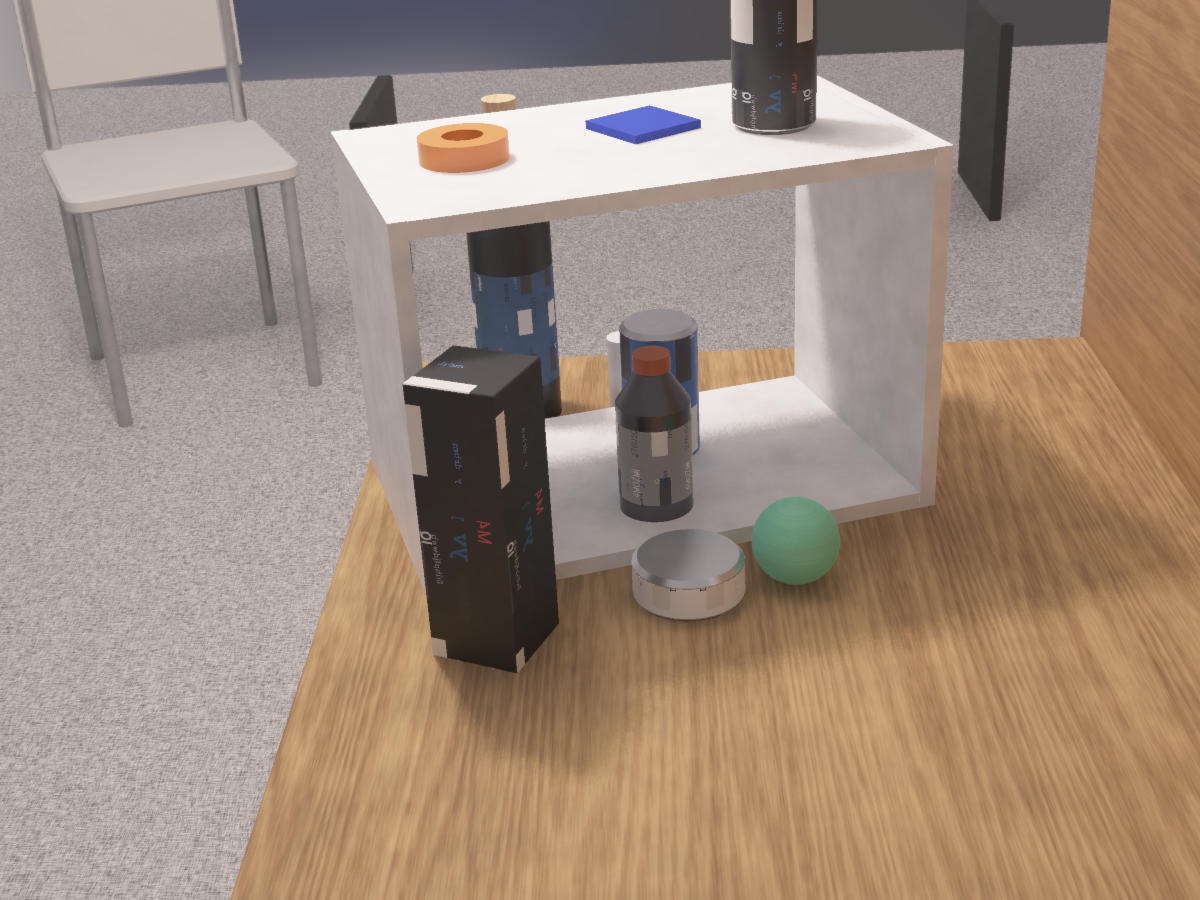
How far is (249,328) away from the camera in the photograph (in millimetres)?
3526

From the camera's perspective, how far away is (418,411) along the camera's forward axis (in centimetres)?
105.5

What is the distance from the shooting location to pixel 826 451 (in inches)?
54.20

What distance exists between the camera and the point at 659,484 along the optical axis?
4.143 feet

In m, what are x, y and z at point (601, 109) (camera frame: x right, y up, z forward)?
(0.001, 0.283, 1.321)

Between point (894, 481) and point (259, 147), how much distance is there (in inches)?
84.01

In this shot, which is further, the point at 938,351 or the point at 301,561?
the point at 301,561

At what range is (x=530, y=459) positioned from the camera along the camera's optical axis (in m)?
1.088

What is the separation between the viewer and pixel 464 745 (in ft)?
3.440

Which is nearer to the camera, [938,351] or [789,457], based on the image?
[938,351]

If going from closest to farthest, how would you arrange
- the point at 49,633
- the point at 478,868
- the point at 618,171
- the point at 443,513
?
the point at 478,868, the point at 443,513, the point at 618,171, the point at 49,633

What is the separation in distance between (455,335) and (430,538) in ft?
7.746

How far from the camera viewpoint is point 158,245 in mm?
4079

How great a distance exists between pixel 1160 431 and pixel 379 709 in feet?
2.378

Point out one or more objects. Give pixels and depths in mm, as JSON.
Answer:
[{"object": "can", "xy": [688, 575], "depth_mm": 1161}, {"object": "tile", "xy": [643, 124], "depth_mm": 1245}]

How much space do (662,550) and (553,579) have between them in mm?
93

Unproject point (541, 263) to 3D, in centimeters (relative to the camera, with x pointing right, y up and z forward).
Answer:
(-5.2, 16.7, 142.1)

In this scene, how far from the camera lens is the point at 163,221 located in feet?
13.973
